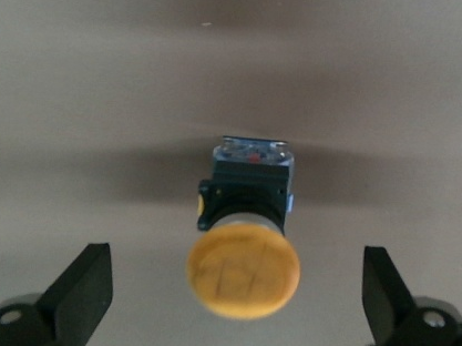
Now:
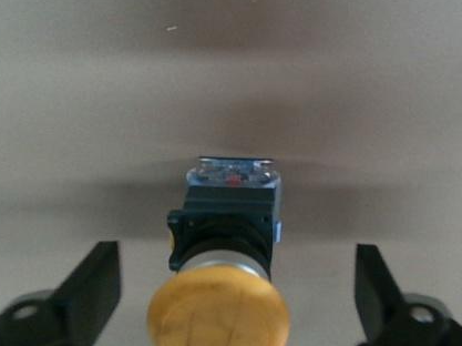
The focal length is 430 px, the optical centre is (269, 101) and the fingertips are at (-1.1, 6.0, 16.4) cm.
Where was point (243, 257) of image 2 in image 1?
[264, 219]
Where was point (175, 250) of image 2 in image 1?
[204, 213]
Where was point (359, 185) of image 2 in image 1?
[360, 166]
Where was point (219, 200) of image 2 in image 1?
[242, 173]
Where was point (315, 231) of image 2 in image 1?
[319, 205]
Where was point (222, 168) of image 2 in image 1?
[243, 146]
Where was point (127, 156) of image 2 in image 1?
[152, 131]
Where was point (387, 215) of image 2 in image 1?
[383, 194]
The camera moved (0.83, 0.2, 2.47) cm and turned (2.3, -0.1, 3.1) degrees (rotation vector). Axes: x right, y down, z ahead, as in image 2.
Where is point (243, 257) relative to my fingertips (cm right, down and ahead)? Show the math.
Match in image 1: (264, 219)
Lens distortion: small
Without the rotation = (264, 219) rotated by (-2.3, 0.1, -3.1) degrees = (272, 238)
Disparity in x = 272 − 243 = 29 px
Pixels from centre = 272 − 269 = 3 px
Depth = (focal length × move right − pixels from centre × move ahead) ÷ disparity = (430 × 0.83 − 3 × 2.47) ÷ 29 = (356.9 − 7.41) ÷ 29 = 349.49 ÷ 29 = 12.1 cm
Right of the camera = (x − centre x) × depth ÷ focal length = (243 − 269) × 12.1 ÷ 430 = -0.7 cm
Down from the camera = (y − centre y) × depth ÷ focal length = (257 − 101) × 12.1 ÷ 430 = 4.4 cm
Offset = (right, down, depth) − fingertips = (-0.7, 4.4, 12.1) − (-1.1, 6.0, 16.4) = (0.4, -1.6, -4.3) cm
Would closing now pinch that exact spot? no
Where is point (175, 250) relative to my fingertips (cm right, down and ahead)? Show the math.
Match in image 1: (204, 213)
Lens distortion: small
Without the rotation = (204, 213) rotated by (-2.3, 0.1, -3.1) degrees = (211, 235)
Disparity in x = 211 − 175 = 36 px
Pixels from centre = 211 − 269 = -58 px
Depth = (focal length × move right − pixels from centre × move ahead) ÷ disparity = (430 × 0.83 − (-58) × 2.47) ÷ 36 = (356.9 − (-143.26)) ÷ 36 = 500.16 ÷ 36 = 13.9 cm
Right of the camera = (x − centre x) × depth ÷ focal length = (175 − 269) × 13.9 ÷ 430 = -3.0 cm
Down from the camera = (y − centre y) × depth ÷ focal length = (250 − 101) × 13.9 ÷ 430 = 4.8 cm
Offset = (right, down, depth) − fingertips = (-3.0, 4.8, 13.9) − (-1.1, 6.0, 16.4) = (-1.9, -1.2, -2.5) cm
Would closing now pinch that exact spot? maybe
